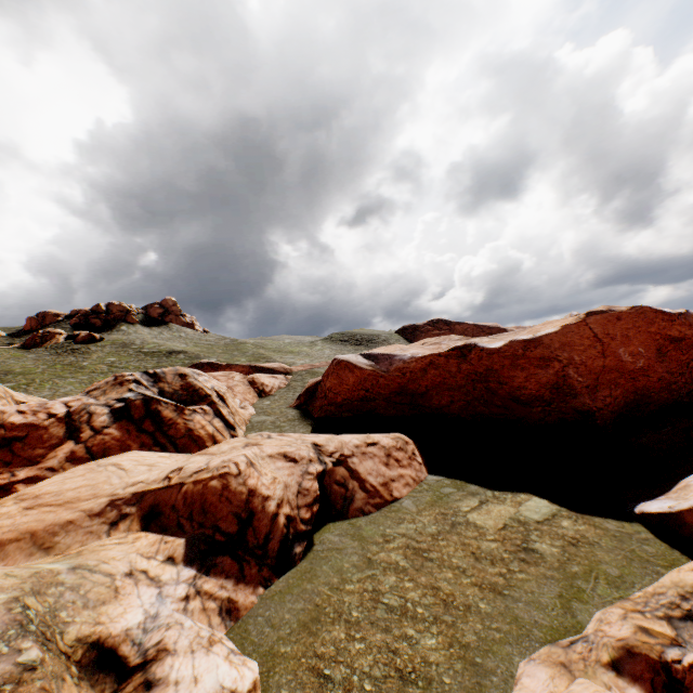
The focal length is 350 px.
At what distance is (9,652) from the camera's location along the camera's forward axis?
20.4 feet

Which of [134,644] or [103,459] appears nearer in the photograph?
[134,644]

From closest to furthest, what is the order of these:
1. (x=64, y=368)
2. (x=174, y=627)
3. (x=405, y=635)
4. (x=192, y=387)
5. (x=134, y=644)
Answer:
(x=134, y=644) < (x=174, y=627) < (x=405, y=635) < (x=192, y=387) < (x=64, y=368)

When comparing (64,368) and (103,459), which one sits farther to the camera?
(64,368)

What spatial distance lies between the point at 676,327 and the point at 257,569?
32067 millimetres

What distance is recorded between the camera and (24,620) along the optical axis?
6.77 meters

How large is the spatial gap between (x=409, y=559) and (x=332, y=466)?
572cm

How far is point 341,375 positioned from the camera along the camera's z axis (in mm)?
29812

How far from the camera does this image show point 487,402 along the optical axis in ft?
91.6

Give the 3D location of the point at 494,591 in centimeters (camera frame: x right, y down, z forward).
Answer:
(523, 868, 1226)

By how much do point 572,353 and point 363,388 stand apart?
15.8 metres

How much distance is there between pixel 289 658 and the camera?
9.76 m

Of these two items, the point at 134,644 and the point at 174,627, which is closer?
the point at 134,644

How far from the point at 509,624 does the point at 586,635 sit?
94.9 inches

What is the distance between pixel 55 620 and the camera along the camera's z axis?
775cm

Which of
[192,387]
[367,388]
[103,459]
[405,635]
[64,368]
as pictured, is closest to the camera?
[405,635]

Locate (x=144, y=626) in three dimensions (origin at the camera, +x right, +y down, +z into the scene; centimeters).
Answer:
(-533, 738, 914)

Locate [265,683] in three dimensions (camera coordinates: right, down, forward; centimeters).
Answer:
(-212, 887, 911)

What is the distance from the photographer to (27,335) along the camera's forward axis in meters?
65.2

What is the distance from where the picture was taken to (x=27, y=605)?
718 cm

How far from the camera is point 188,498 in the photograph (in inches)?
529

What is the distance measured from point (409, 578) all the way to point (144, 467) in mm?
13279

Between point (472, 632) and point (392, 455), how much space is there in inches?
402
